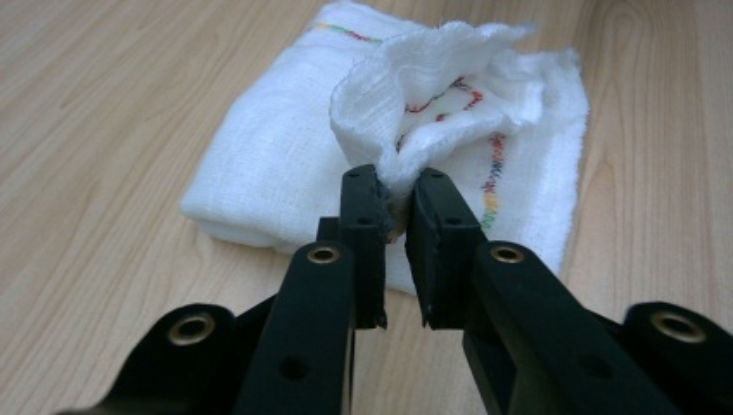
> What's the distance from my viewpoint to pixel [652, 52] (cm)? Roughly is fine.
19cm
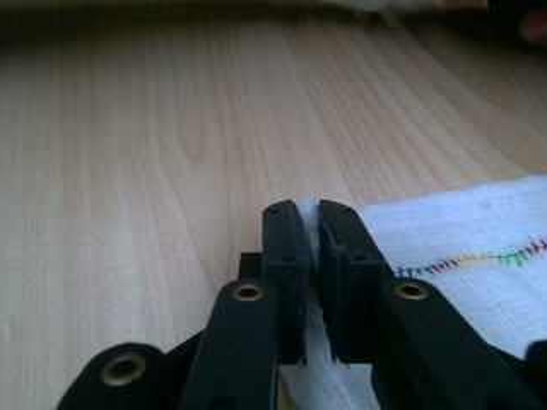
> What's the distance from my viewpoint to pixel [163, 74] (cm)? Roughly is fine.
14cm
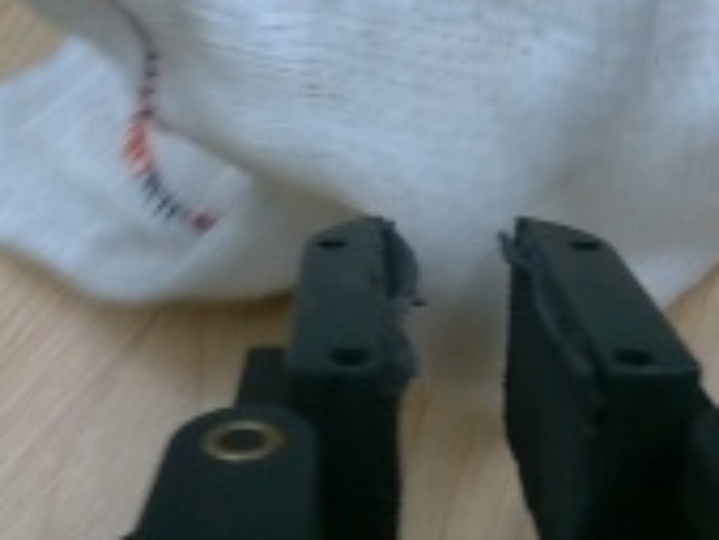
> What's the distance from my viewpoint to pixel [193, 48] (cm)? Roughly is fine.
11cm
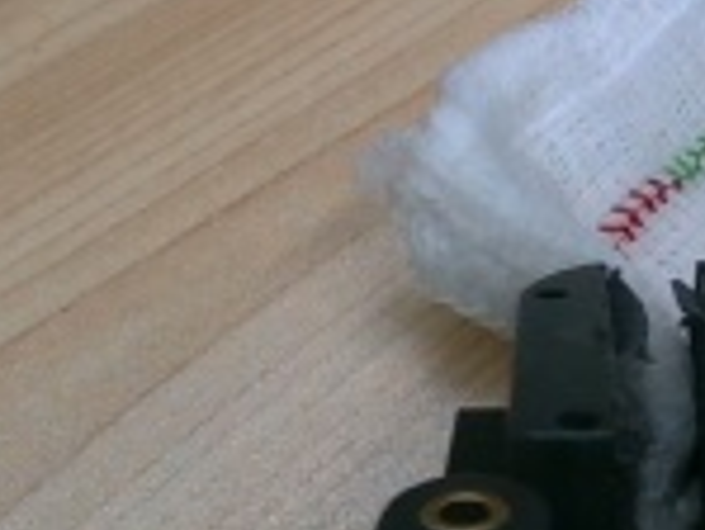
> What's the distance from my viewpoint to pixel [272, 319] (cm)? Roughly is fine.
12cm
